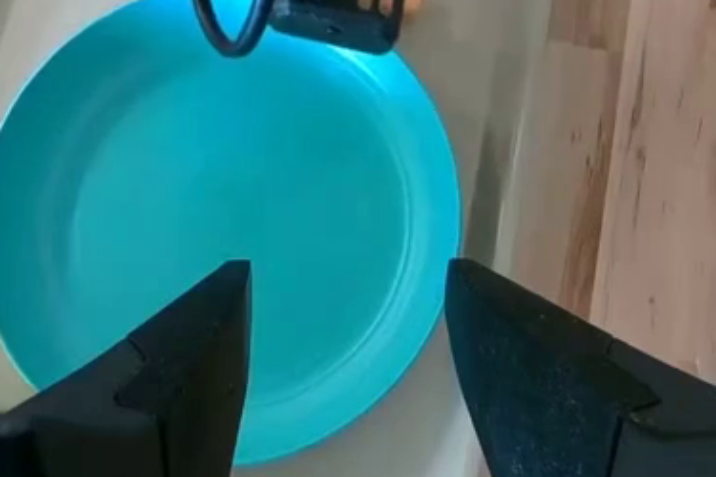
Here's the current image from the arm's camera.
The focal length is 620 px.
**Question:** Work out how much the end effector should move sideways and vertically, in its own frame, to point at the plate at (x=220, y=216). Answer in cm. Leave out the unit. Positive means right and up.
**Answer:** (-5.5, -7.9)

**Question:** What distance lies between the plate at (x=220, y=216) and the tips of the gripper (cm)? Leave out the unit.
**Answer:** 24.0

